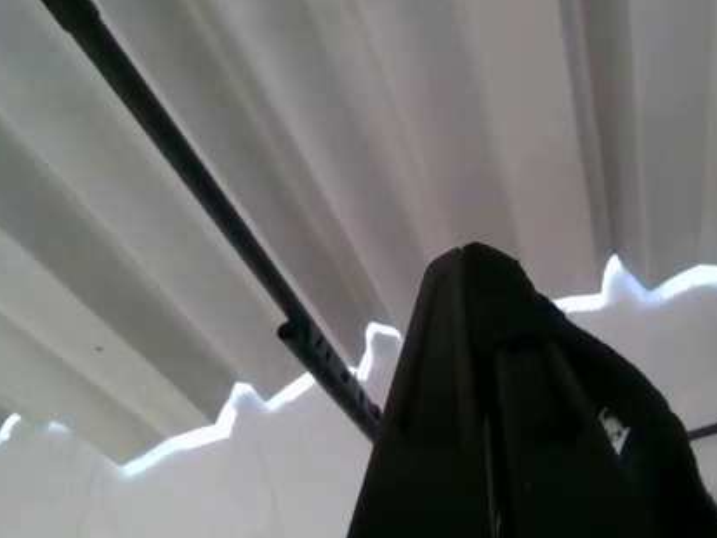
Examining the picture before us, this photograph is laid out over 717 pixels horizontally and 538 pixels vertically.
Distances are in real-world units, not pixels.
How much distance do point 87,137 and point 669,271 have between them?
1.198 m

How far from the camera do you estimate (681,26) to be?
0.851 meters

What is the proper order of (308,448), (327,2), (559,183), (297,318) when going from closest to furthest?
(297,318) < (327,2) < (559,183) < (308,448)

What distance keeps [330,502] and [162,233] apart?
666mm

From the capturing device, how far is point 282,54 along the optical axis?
2.827 feet

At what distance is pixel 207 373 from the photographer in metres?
1.425

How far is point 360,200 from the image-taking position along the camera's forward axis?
1.047m

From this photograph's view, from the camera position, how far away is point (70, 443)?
1.586m

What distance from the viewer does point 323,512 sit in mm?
1227

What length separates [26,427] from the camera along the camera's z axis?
1670 mm

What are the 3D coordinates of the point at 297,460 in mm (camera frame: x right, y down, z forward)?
(-137, 446, 1324)

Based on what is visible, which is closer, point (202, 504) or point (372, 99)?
point (372, 99)

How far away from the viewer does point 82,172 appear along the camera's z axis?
104.2cm

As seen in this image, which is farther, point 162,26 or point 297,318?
point 162,26

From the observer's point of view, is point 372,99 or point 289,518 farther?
point 289,518

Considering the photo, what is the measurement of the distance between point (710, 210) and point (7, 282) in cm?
141.4

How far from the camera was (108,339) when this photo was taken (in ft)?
4.156

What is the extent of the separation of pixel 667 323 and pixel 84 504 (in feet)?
4.824

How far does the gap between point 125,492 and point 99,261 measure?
0.632m

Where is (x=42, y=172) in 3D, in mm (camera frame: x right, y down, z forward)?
(-537, -165, 1033)

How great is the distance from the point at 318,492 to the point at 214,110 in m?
0.830

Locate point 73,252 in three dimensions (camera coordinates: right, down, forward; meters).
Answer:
(-0.536, -0.030, 1.137)

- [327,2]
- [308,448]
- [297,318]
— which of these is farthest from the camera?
[308,448]
